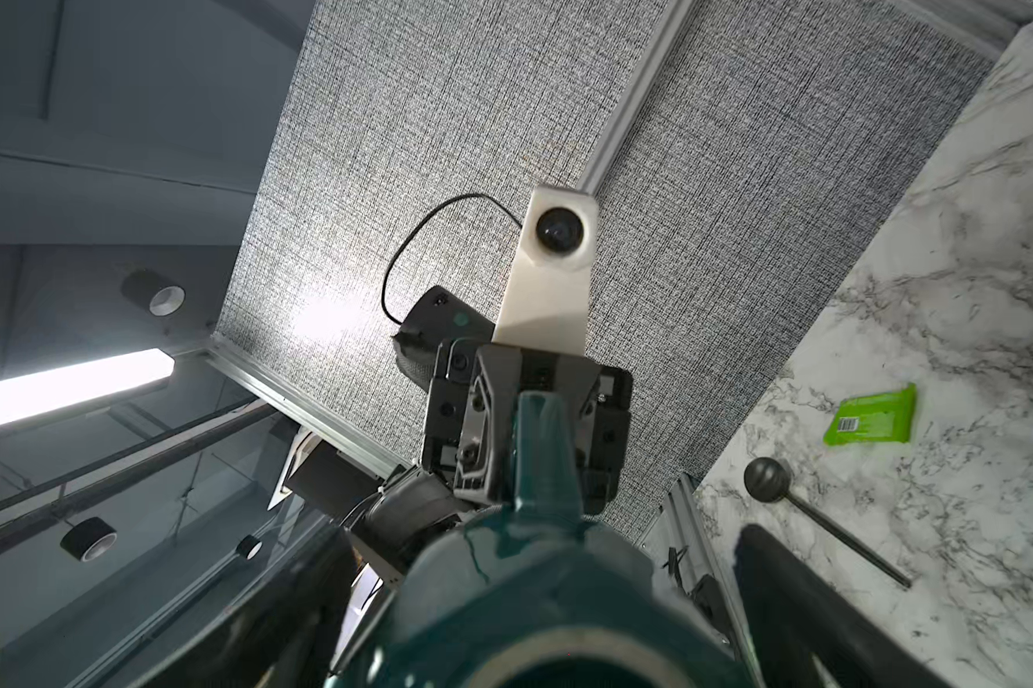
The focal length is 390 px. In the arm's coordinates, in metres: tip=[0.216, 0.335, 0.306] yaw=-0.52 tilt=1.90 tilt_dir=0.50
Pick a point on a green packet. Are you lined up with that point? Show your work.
Green packet: pixel (871, 415)
Going straight down, the gripper lands at: (536, 549)
Gap right in the image: about 0.186 m
Gap up in the image: about 0.276 m
Image right, in the arm's axes = (cos(yaw), sin(yaw)) = (cos(-0.52), sin(-0.52)) = (0.868, -0.497)
Image up, in the arm's axes = (-sin(yaw), cos(yaw)) = (0.497, 0.868)
Move = gap right * image right + gap up * image up = 0.186 * (0.868, -0.497) + 0.276 * (0.497, 0.868) = (0.299, 0.147) m
Target = tip + move = (0.216, 0.335) + (0.299, 0.147) = (0.515, 0.482) m
Distance to move = sqrt(0.299^2 + 0.147^2) = 0.333 m
Lined up (within 0.02 m)? 0.333 >= 0.02, so no
